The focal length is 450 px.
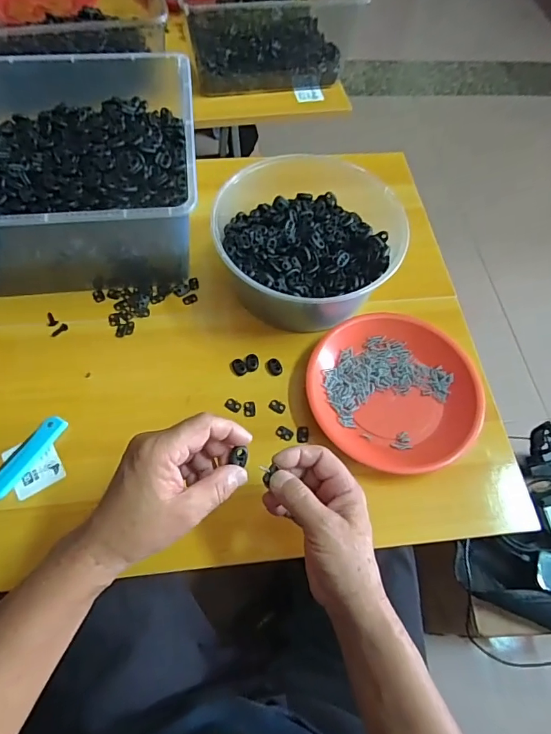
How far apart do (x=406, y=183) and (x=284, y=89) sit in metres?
0.30

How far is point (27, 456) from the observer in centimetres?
47.3

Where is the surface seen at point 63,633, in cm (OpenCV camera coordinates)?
(-14.4, 18.1, 30.8)

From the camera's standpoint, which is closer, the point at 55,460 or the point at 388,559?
the point at 55,460

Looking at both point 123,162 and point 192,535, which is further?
point 123,162

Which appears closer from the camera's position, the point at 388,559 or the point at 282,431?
the point at 282,431

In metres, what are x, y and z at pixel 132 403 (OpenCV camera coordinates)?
(-0.161, 0.041, 0.509)

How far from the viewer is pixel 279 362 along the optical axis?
54.1 cm

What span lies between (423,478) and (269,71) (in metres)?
0.75

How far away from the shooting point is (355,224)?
587mm

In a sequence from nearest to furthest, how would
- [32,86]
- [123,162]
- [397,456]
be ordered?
[397,456] < [123,162] < [32,86]

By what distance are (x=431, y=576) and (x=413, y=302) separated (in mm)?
507

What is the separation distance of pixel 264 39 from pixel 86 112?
1.395ft

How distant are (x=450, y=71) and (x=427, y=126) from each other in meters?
0.28

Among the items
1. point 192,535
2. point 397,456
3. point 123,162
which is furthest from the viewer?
point 123,162

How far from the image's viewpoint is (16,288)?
60.0cm

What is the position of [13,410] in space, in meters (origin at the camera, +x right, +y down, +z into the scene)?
(-0.287, 0.048, 0.495)

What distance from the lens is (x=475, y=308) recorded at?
1410 mm

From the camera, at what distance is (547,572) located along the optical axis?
2.164 feet

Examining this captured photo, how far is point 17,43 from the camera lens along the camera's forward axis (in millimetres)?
760

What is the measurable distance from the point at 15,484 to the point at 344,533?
33.8 centimetres

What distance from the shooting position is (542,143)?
1.62 meters

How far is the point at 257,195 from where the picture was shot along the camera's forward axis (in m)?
0.60
